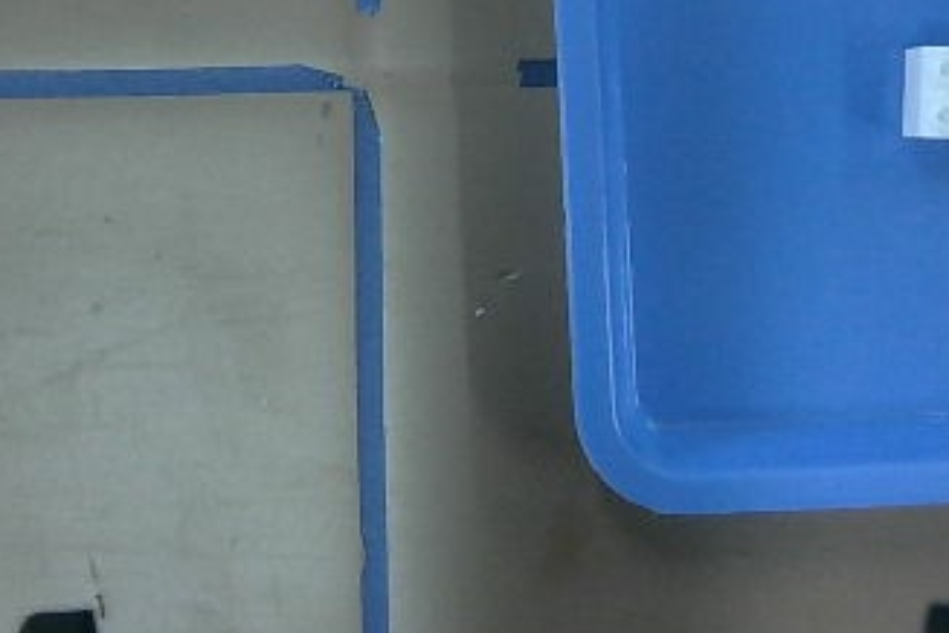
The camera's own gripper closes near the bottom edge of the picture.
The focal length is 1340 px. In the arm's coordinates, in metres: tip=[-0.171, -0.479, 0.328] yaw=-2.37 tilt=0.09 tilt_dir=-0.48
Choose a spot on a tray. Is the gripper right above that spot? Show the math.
Tray: at (834, 309)
Spot straight below the gripper: (474, 273)
Error right in the image ≈ 0.131 m
Error up in the image ≈ -0.013 m
Image right, in the arm's axes = (cos(yaw), sin(yaw)) = (cos(-2.37), sin(-2.37)) = (-0.717, -0.697)
Image up, in the arm's axes = (-sin(yaw), cos(yaw)) = (0.697, -0.717)
Move = error right × image right + error up × image up = 0.131 × (-0.717, -0.697) + (-0.013) × (0.697, -0.717) = (-0.103, -0.082) m
Goal = tip + move = (-0.171, -0.479) + (-0.103, -0.082) = (-0.274, -0.561) m
Length of the move = √((-0.103)² + (-0.082)²) = 0.132 m
Lined up (within 0.02 m)? 0.132 ≥ 0.02, so no
